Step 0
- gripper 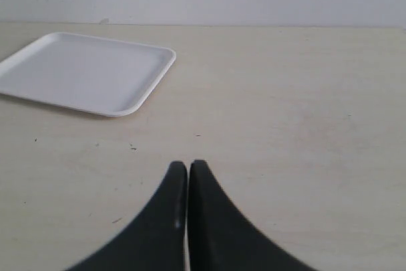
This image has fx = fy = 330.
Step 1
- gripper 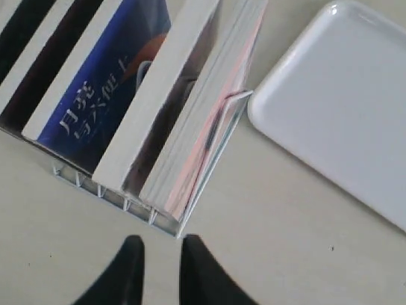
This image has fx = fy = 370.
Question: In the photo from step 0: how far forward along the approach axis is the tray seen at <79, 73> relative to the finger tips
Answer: 40 centimetres.

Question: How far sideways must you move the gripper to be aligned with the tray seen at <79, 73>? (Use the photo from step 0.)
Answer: 17 centimetres left.

